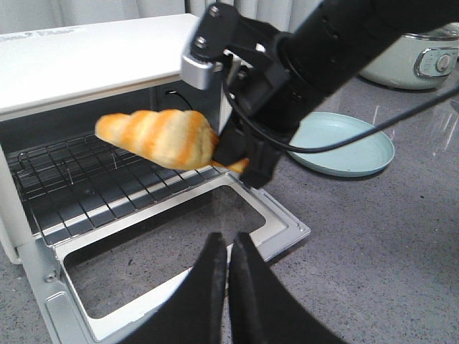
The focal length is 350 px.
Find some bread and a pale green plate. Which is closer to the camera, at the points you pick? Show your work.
Bread: at (176, 139), depth ≈ 32.9 cm
Pale green plate: at (366, 157), depth ≈ 62.2 cm
Compare the depths: 32.9 < 62.2
Closer to the camera: bread
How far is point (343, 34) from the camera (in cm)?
22.7
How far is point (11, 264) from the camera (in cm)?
39.9
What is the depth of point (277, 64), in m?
0.258
